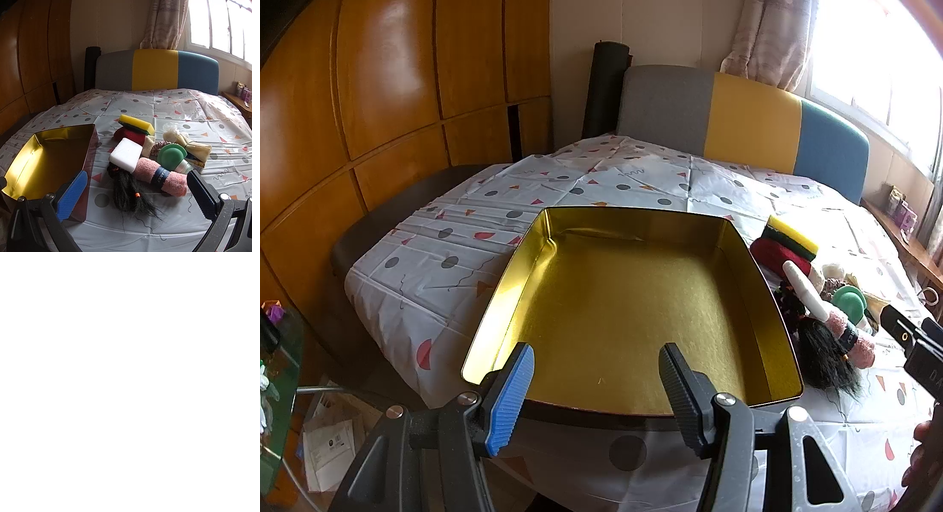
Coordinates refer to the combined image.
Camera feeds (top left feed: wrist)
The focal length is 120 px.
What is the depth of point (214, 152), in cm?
31.5
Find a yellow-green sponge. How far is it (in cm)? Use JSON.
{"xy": [138, 124], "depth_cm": 33.5}
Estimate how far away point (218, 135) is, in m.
0.384
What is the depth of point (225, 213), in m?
0.044
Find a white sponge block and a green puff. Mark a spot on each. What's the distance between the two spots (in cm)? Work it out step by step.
White sponge block: at (126, 154), depth: about 24.8 cm
Green puff: at (171, 157), depth: about 26.0 cm
Gap in the image plane: about 10.2 cm
Depth gap = 26.0 - 24.8 = 1.2 cm
Distance = sqrt(gap in the image plane^2 + depth gap^2) = sqrt(10.2^2 + 1.2^2) = 10.3 cm
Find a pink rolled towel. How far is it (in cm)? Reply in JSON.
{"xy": [161, 176], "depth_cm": 22.0}
